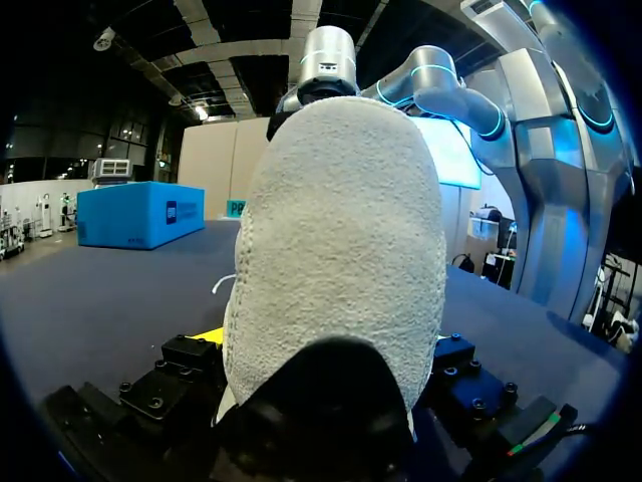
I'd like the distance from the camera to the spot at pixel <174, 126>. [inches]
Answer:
168.0 in
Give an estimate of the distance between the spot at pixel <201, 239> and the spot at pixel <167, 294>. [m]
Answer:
0.335 m
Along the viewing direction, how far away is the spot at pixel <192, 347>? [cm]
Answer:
6.3 cm
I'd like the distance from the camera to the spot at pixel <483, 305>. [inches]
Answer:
8.1 in
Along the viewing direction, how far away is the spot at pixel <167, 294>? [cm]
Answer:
18.3 cm
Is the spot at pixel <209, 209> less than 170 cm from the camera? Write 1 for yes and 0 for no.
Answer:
0
